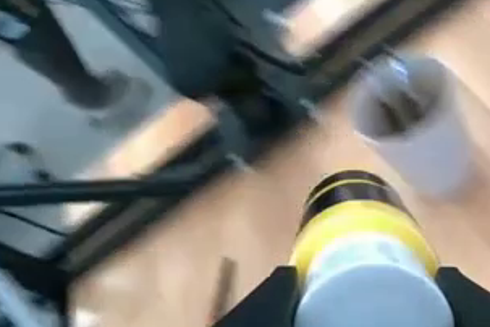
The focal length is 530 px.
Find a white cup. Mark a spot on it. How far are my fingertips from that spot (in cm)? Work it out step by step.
Where the fingertips would meet: pixel (370, 291), depth ≈ 10.9 cm
White cup: pixel (427, 151), depth ≈ 40.3 cm
Forward = object depth - fingertip depth = 40.3 - 10.9 = 29.4 cm
Right of the fingertips ≈ 7.2 cm
Down from the fingertips ≈ -5.7 cm
Total distance = √(forward² + right² + down²) = √(29.4² + 7.2² + (-5.7)²) = 30.8 cm
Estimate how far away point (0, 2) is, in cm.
21.7
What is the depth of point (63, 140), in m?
2.589
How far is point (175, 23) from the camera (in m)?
0.512
